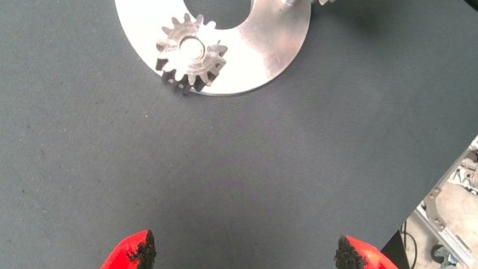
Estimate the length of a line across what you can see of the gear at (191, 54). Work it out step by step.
True size ≈ 4.1 cm
Edges: (191, 19), (191, 88)
Apparent size = 88 − 19 = 69 px
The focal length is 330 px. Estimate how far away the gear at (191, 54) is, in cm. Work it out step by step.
Depth = focal length × true size ÷ apparent size = 330 × 4.1 ÷ 69 = 19.6 cm
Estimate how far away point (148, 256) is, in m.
0.089
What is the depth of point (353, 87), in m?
0.251
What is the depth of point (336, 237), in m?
0.246
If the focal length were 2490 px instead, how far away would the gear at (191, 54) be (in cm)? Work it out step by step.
Depth = focal length × true size ÷ apparent size = 2490 × 4.1 ÷ 69 = 148.0 cm
